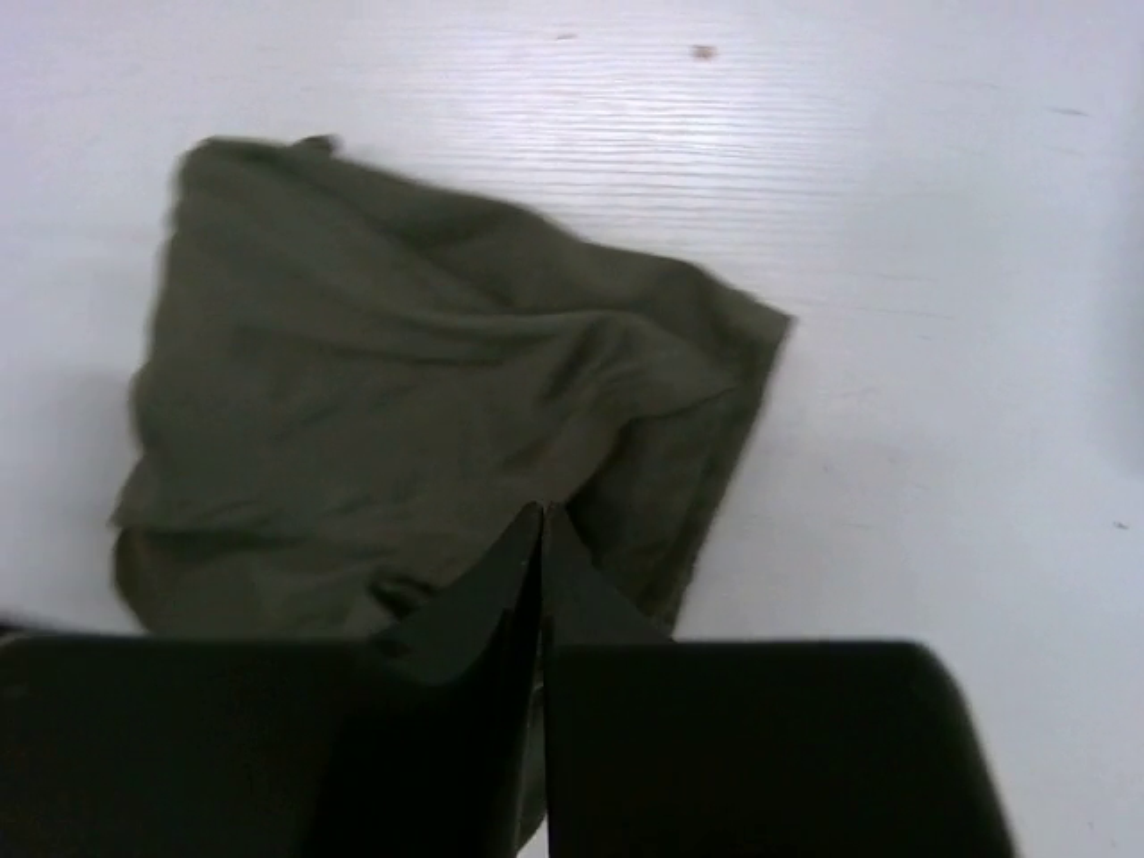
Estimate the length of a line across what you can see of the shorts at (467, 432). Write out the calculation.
Physical size ≈ 25.5 cm
Edges: (142, 366), (727, 485)
Apparent size = √((727 - 142)² + (485 - 366)²) = 597 px
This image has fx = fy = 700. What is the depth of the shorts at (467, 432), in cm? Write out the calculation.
Distance from the camera = focal length · physical size / apparent size = 700 · 25.5 / 597 = 29.9 cm
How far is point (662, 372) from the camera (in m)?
0.274
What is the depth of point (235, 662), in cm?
3.3
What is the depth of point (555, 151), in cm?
29.1
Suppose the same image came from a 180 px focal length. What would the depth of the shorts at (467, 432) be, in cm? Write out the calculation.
Distance from the camera = focal length · physical size / apparent size = 180 · 25.5 / 597 = 7.7 cm
